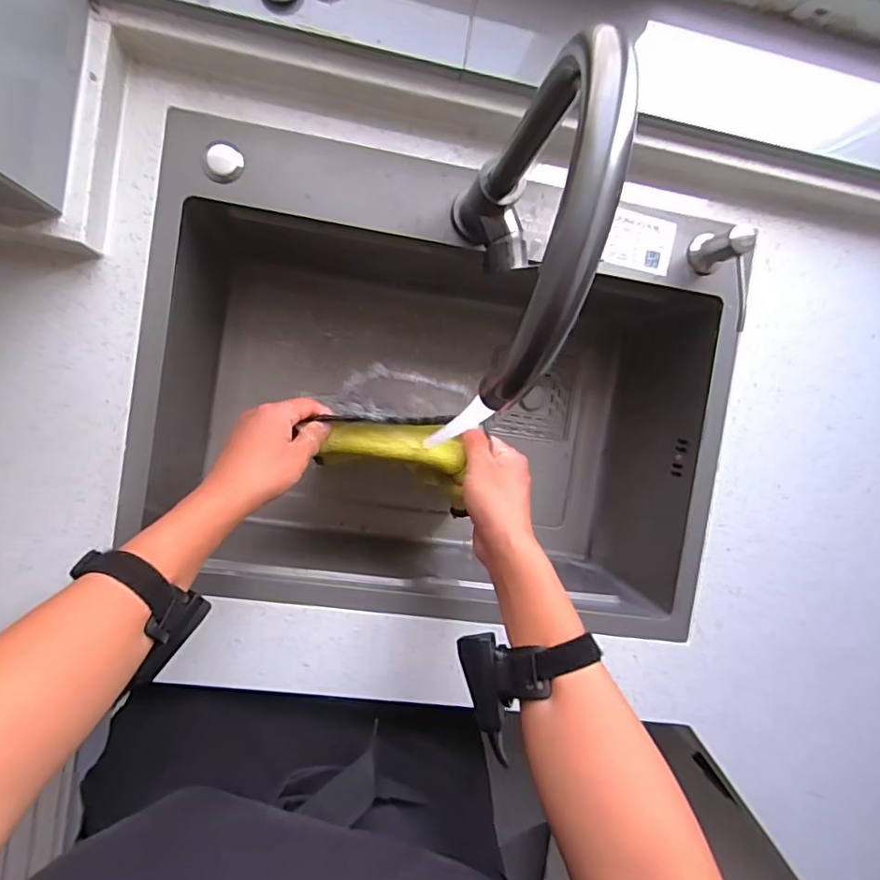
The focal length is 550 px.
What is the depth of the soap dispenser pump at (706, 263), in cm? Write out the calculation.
Opposite edges: (753, 227), (737, 331)
Real size: about 10.6 cm
Size in pixels = sqrt((753 - 737)^2 + (331 - 227)^2) = 105 px
Distance from the camera = focal length * real size / size in pixels = 550 * 10.6 / 105 = 55.5 cm
